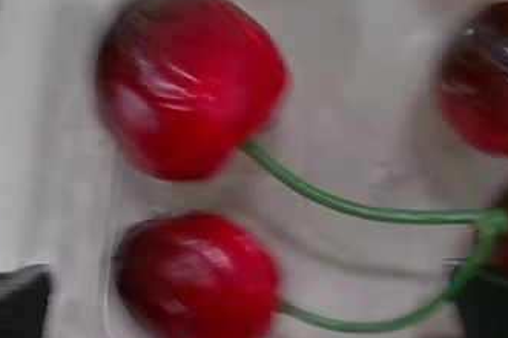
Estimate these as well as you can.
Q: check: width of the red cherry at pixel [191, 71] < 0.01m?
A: nope
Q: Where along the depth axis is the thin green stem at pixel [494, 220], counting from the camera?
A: about 0.094m
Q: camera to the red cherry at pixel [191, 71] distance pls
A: about 0.087m
